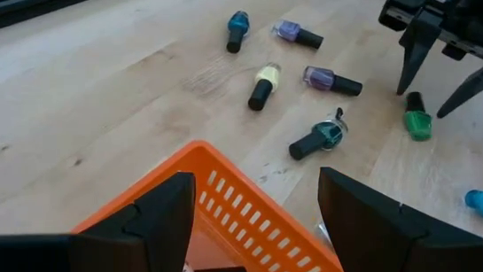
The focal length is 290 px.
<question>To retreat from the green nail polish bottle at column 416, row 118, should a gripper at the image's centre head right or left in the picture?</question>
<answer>Left.</answer>
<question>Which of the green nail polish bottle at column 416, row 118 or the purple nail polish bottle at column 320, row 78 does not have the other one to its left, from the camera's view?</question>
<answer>The purple nail polish bottle.</answer>
